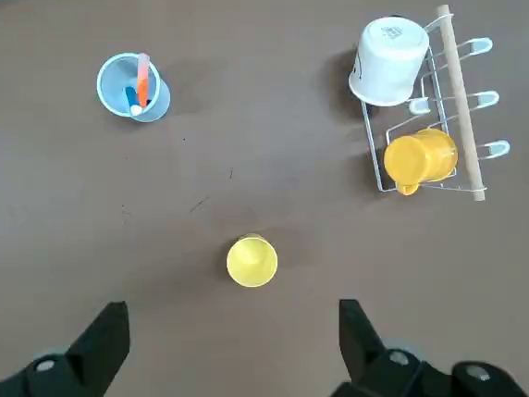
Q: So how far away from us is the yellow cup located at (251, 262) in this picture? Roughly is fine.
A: That's 61cm.
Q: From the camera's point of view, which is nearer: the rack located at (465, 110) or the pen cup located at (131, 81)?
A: That would be the rack.
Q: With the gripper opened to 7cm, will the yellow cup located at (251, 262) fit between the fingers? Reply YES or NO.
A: NO.
